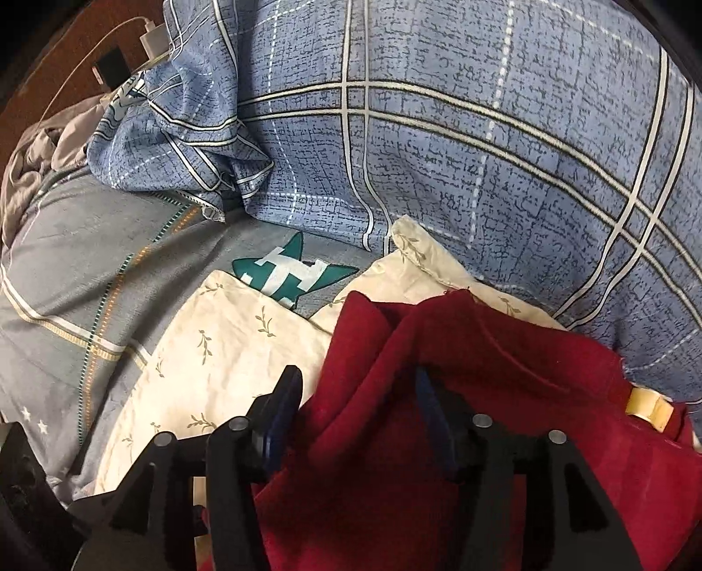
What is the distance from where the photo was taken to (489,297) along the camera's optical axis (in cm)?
13.2

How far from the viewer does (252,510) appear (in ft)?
0.14

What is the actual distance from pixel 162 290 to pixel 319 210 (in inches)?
6.04

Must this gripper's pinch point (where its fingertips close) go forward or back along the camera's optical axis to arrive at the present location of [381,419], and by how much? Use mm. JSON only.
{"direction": "back", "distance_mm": 29}

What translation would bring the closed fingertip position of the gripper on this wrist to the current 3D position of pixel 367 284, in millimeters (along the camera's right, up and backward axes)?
(6, 46, -42)

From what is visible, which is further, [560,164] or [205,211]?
[205,211]

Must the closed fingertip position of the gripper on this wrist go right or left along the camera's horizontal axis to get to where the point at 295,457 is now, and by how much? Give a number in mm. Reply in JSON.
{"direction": "left", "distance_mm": 23}

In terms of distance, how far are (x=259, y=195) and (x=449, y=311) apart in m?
0.19

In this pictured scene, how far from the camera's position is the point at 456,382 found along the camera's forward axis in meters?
0.11

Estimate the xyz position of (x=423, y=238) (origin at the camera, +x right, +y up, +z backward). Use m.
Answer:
(0.038, 0.034, -0.144)

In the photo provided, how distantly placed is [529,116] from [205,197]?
226 mm

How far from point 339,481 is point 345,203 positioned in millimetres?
171

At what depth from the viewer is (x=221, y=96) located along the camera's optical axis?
0.454 ft

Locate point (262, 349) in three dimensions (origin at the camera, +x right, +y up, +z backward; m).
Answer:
(-0.056, -0.030, -0.152)

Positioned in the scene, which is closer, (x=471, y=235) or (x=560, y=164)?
(x=560, y=164)

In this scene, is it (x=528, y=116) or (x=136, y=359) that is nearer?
(x=528, y=116)

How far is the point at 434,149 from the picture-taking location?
0.336ft

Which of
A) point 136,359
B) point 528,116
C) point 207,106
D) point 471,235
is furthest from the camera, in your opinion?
point 136,359

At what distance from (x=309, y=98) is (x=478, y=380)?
175 millimetres

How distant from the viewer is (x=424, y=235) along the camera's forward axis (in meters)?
0.14

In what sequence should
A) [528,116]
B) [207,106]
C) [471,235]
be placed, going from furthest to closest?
1. [207,106]
2. [471,235]
3. [528,116]

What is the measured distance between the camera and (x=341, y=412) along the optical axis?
0.306 ft

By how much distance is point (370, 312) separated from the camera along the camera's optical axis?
0.11 metres

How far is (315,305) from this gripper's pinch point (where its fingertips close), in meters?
0.06

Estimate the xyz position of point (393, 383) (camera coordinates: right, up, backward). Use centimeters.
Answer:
(1.5, -3.3, -10.2)

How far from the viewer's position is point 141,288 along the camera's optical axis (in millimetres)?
179

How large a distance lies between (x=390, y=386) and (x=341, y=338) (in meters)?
0.03
